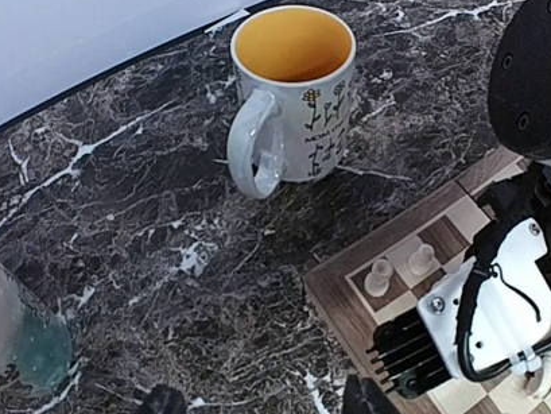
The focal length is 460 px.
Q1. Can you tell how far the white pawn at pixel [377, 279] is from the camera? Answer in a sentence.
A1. The z-distance from the camera to the white pawn at pixel [377, 279] is 0.291 meters.

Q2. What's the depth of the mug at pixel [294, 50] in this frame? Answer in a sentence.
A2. The distance from the camera to the mug at pixel [294, 50] is 0.357 meters.

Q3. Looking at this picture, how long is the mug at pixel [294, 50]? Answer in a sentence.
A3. In real life, the mug at pixel [294, 50] is about 0.138 meters long.

